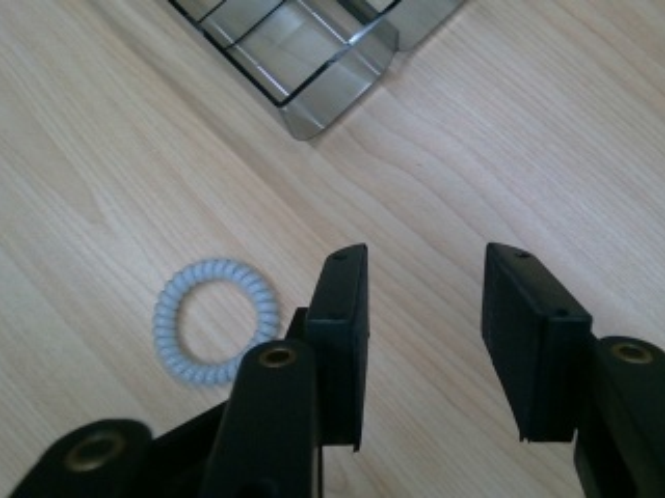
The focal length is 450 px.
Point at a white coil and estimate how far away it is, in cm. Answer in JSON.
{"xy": [208, 374], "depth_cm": 18.3}
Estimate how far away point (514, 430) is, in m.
0.19
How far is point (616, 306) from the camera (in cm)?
19.6
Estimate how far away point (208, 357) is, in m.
0.19
